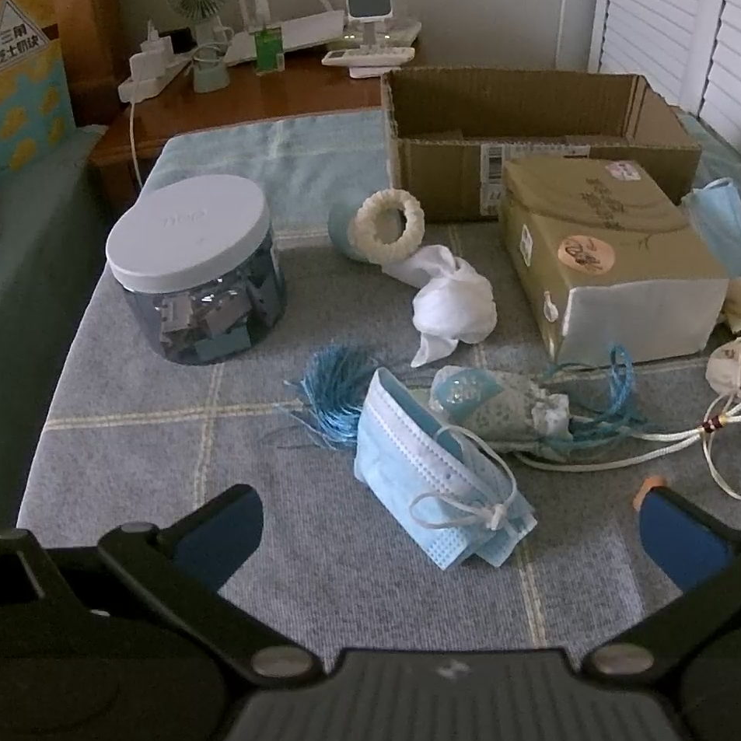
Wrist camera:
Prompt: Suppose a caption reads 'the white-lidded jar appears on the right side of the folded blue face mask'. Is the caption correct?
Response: No

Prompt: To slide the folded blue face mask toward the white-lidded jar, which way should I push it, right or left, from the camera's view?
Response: Left

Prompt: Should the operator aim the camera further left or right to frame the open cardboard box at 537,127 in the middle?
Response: Right

